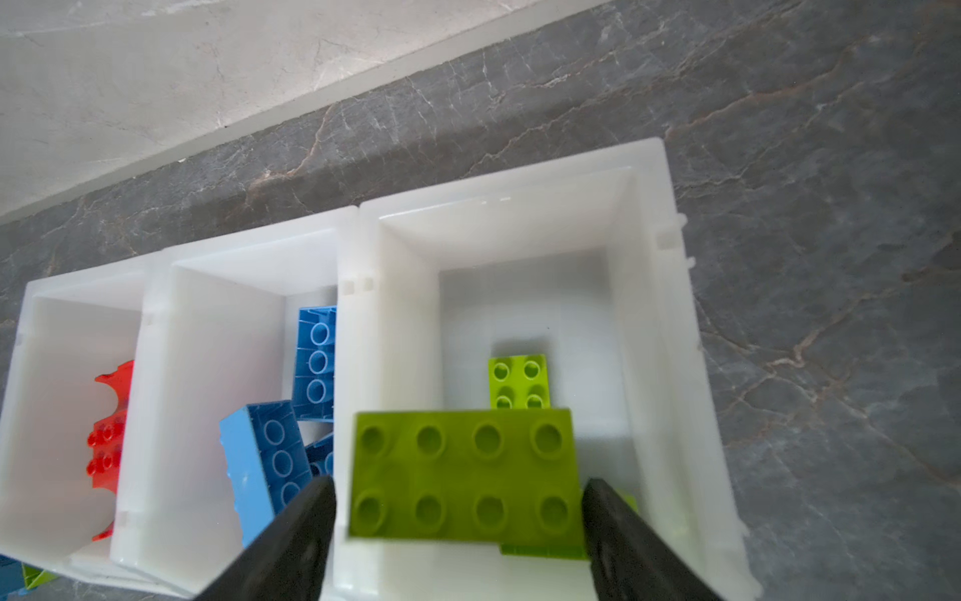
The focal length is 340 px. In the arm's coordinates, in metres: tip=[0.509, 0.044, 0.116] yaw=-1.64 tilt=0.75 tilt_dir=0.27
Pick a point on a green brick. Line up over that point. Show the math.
Green brick: pixel (463, 479)
Spot straight below the gripper: (456, 492)
Gap right in the image ≈ 0.005 m
Gap up in the image ≈ 0.005 m
Image right, in the arm's axes = (cos(yaw), sin(yaw)) = (cos(-1.64), sin(-1.64)) = (-0.069, -0.998)
Image up, in the arm's axes = (-sin(yaw), cos(yaw)) = (0.998, -0.069)
Move = gap right × image right + gap up × image up = 0.005 × (-0.069, -0.998) + 0.005 × (0.998, -0.069) = (0.005, -0.005) m
Goal = tip + move = (0.509, 0.044) + (0.005, -0.005) = (0.514, 0.039) m
Distance to move = √(0.005² + (-0.005)²) = 0.007 m
Lined up to begin with (within 0.02 m)? 0.007 < 0.02, so yes
